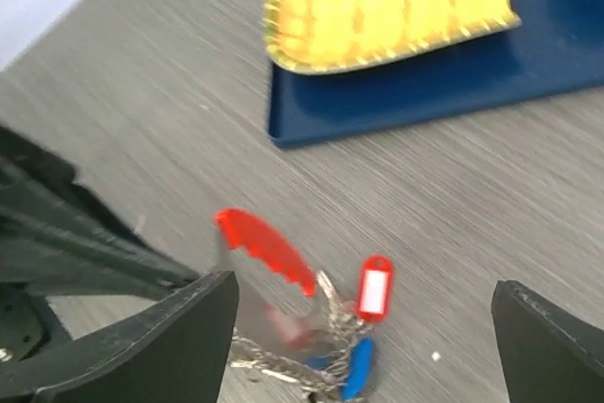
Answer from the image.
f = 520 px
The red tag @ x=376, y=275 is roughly 23 millimetres across.
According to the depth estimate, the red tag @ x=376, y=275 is 372 millimetres from the camera.
